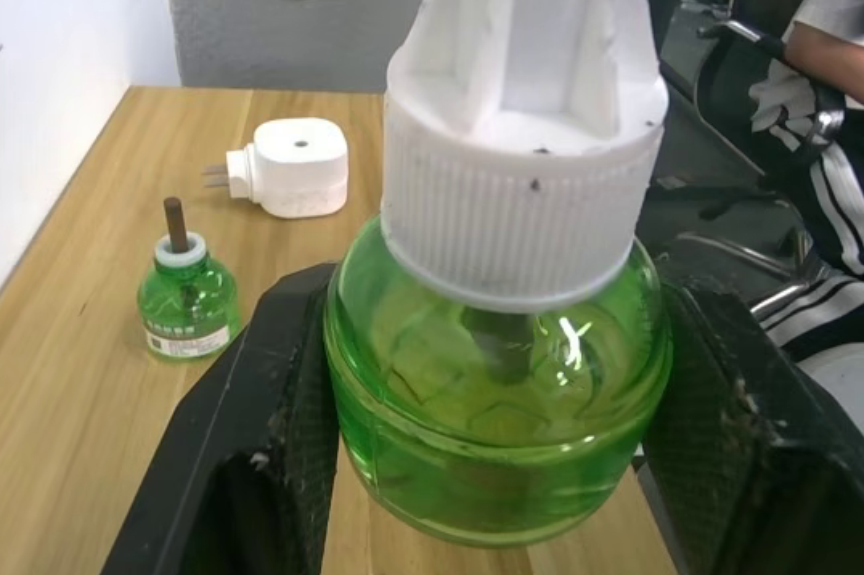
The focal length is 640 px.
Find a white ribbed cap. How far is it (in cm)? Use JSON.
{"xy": [524, 198], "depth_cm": 5.6}
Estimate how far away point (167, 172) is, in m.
0.436
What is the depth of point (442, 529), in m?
0.077
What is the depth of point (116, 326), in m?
0.314
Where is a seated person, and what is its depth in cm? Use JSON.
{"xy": [858, 93], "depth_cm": 86.4}
